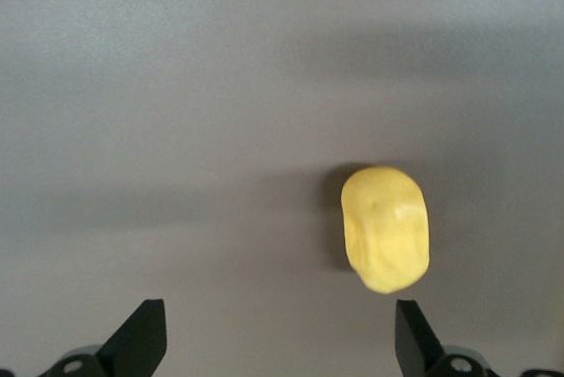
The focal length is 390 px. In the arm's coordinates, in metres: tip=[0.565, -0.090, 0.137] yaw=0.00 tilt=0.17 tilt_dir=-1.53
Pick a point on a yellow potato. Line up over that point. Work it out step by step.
Yellow potato: pixel (381, 202)
Spot straight below the gripper: (289, 218)
Error right in the picture ≈ 0.058 m
Error up in the picture ≈ 0.026 m
Picture right, in the arm's axes = (cos(yaw), sin(yaw)) = (cos(0.00), sin(0.00)) = (1.000, 0.000)
Picture up, in the arm's axes = (-sin(yaw), cos(yaw)) = (0.000, 1.000)
Move = error right * picture right + error up * picture up = 0.058 * (1.000, 0.000) + 0.026 * (0.000, 1.000) = (0.058, 0.026) m
Goal = tip + move = (0.565, -0.090) + (0.058, 0.026) = (0.623, -0.064) m
Length of the move = sqrt(0.058^2 + 0.026^2) = 0.064 m
Lined up already (within 0.02 m)? 0.064 >= 0.02, so no
